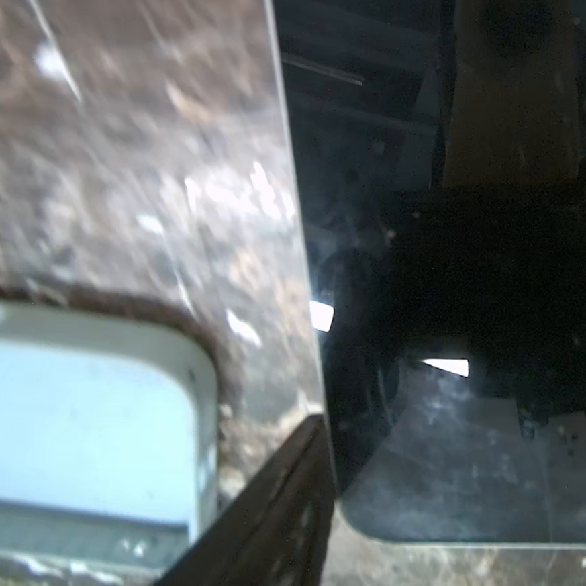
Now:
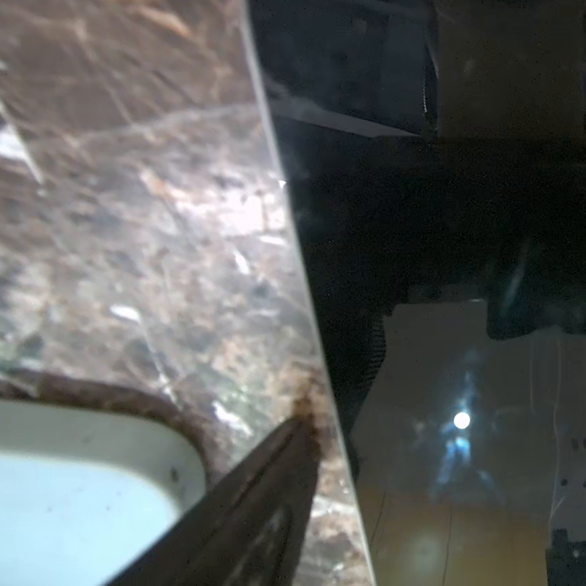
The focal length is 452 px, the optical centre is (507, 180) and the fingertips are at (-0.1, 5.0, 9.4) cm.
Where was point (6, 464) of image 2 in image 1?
[40, 361]
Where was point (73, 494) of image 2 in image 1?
[97, 396]
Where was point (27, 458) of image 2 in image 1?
[61, 352]
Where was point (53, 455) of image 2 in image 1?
[84, 351]
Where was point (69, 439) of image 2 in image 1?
[97, 340]
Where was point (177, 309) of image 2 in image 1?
[198, 221]
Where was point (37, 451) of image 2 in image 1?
[70, 347]
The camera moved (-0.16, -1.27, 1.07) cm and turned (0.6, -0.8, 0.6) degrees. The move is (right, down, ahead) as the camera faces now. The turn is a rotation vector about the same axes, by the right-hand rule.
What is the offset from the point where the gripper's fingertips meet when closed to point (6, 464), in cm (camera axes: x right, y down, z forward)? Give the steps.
In image 1: (40, 361)
Lens distortion: small
With the camera's turn undone = (40, 361) rotated by (-0.6, 0.8, -0.6) degrees = (53, 369)
Disparity in y = 369 - 464 = -95 px
Pixels from centre = 369 - 180 = 189 px
Depth = (focal length * move down - pixels from centre * move ahead) / disparity = (452 * (-1.27) - 189 * 1.07) / (-95) = (-574.04 - 202.23) / (-95) = -776.27 / (-95) = 8.2 cm
Right of the camera ≈ -9.1 cm
Down from the camera ≈ 4.8 cm
Offset = (right, down, depth) - fingertips = (-9.1, 4.8, 8.2) - (-0.1, 5.0, 9.4) = (-9.0, -0.2, -1.2) cm
If I closed now, would that point be between the fingertips? no
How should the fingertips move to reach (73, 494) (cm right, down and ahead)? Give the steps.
In image 1: (97, 396)
Lens distortion: small
With the camera's turn undone = (97, 396) rotated by (-0.6, 0.8, -0.6) degrees = (109, 403)
Disparity in y = 403 - 494 = -91 px
Pixels from centre = 403 - 180 = 223 px
Depth = (focal length * move down - pixels from centre * move ahead) / disparity = (452 * (-1.27) - 223 * 1.07) / (-91) = (-574.04 - 238.61) / (-91) = -812.65 / (-91) = 8.9 cm
Right of the camera ≈ -8.6 cm
Down from the camera ≈ 5.8 cm
Offset = (right, down, depth) - fingertips = (-8.6, 5.8, 8.9) - (-0.1, 5.0, 9.4) = (-8.5, 0.8, -0.5) cm
If I closed now, would that point be between the fingertips? no
